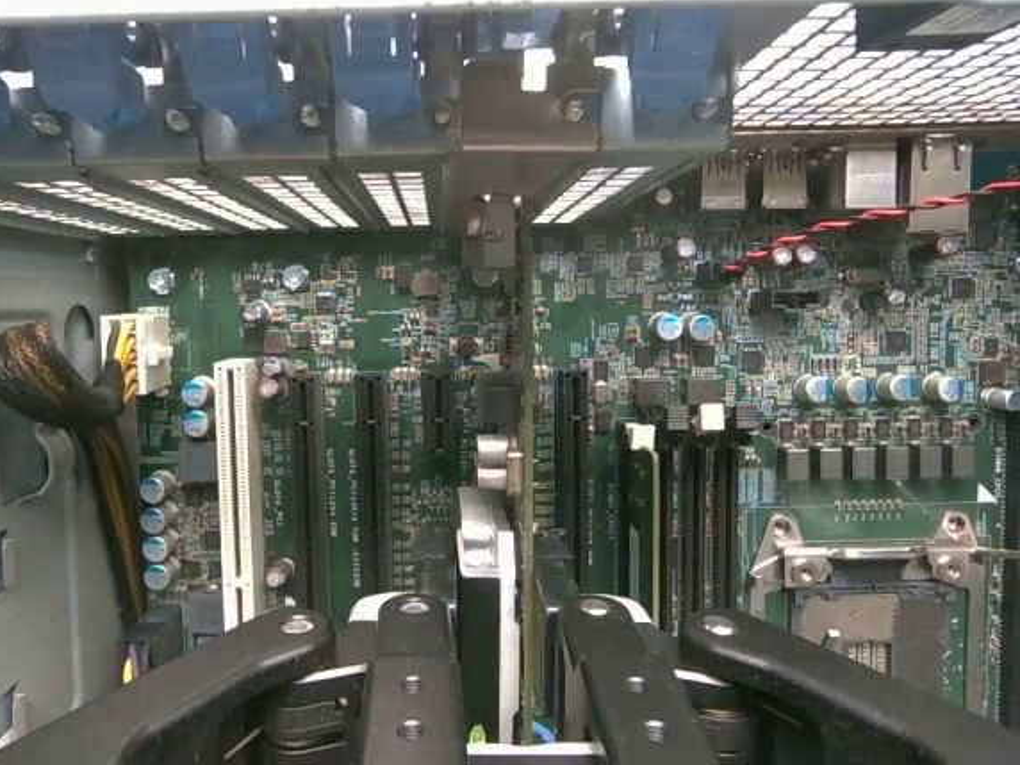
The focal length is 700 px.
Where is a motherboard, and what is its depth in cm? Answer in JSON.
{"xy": [767, 439], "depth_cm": 22.0}
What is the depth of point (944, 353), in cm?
21.9
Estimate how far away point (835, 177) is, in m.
0.194
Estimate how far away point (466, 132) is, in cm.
10.9
